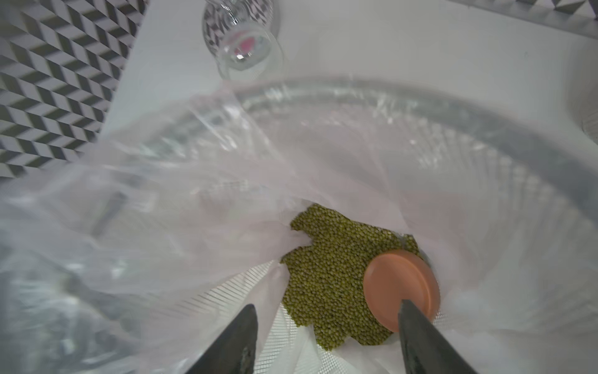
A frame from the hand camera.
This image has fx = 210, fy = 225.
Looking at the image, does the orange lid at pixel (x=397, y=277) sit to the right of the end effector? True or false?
true
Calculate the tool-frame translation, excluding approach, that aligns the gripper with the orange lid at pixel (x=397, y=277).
right 9.6 centimeters, then down 10.5 centimeters
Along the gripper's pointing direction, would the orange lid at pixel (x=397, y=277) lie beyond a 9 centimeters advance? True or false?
true
